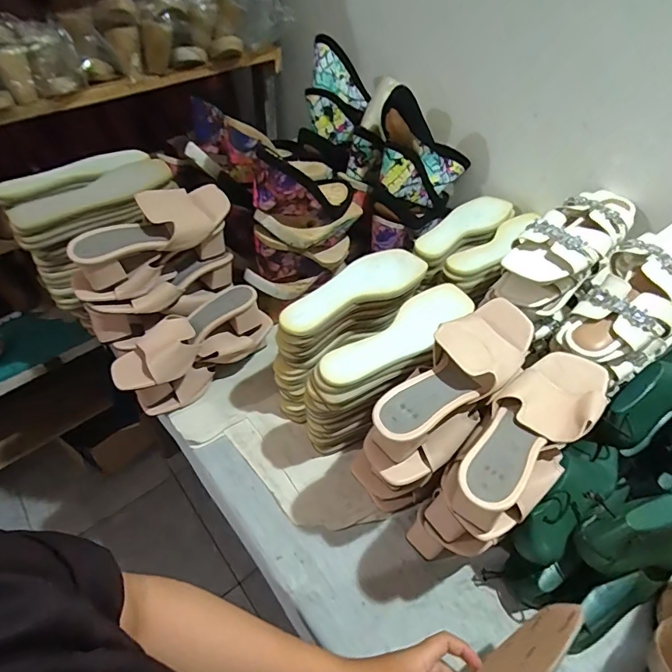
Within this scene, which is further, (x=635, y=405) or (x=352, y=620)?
(x=635, y=405)

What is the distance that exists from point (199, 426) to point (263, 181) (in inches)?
15.02

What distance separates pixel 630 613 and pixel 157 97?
113.4 centimetres

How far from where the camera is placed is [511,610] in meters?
0.55

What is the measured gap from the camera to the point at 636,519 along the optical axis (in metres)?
0.46

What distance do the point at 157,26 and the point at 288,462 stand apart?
2.541ft

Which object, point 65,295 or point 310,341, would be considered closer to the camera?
point 310,341

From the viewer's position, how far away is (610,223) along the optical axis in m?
0.62

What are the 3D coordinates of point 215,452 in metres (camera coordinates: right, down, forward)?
(-0.182, 0.176, 0.665)

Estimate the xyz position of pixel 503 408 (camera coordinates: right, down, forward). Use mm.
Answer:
(185, 80, 488)

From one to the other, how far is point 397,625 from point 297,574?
135 mm

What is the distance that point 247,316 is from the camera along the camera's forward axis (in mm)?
696

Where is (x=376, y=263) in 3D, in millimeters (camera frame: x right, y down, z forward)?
(61, -107, 657)

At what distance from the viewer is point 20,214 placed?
25.52 inches

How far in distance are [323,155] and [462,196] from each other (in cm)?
29.6

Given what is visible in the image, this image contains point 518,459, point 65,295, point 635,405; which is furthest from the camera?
point 65,295

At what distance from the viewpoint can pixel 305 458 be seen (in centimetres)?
66.3

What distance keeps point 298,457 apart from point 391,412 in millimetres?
261

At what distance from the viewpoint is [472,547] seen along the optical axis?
1.707 feet

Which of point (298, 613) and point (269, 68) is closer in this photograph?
point (298, 613)

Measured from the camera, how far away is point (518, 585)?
1.754ft

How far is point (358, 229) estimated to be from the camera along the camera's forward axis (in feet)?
2.87

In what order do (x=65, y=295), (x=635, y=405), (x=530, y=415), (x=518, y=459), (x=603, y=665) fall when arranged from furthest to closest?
(x=65, y=295)
(x=635, y=405)
(x=603, y=665)
(x=530, y=415)
(x=518, y=459)
